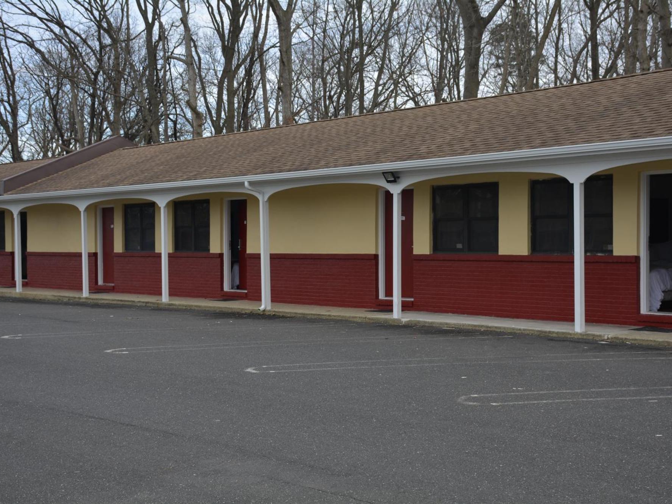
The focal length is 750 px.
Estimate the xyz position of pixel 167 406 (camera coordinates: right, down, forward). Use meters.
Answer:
(-1.53, 1.40, 6.84)

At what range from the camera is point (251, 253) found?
16.7m

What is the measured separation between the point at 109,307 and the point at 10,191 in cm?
630

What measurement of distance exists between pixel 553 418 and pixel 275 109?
33421 mm

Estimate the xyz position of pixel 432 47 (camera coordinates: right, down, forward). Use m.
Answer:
(4.15, -8.84, 32.37)

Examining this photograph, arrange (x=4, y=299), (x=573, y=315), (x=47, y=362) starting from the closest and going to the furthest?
(x=47, y=362)
(x=573, y=315)
(x=4, y=299)

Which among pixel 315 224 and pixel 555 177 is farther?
pixel 315 224

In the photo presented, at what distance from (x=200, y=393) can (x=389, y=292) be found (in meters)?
7.76

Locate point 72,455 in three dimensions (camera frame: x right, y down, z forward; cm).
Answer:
(-188, 145, 538)

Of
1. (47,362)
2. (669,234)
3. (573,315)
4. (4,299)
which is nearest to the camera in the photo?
(47,362)

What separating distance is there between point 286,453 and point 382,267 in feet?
31.5

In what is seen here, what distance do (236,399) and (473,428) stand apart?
234 cm

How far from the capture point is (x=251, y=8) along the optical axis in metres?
33.3

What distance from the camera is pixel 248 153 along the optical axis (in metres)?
17.7

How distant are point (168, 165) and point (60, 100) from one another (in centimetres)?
2687

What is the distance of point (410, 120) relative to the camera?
16148 mm

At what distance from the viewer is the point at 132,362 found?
9285mm

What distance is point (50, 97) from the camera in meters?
40.1

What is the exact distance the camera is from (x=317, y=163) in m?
14.5

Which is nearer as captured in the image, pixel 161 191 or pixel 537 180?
pixel 537 180

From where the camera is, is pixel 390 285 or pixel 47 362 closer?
pixel 47 362

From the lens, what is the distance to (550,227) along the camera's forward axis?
12381mm

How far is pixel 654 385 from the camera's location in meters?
7.41
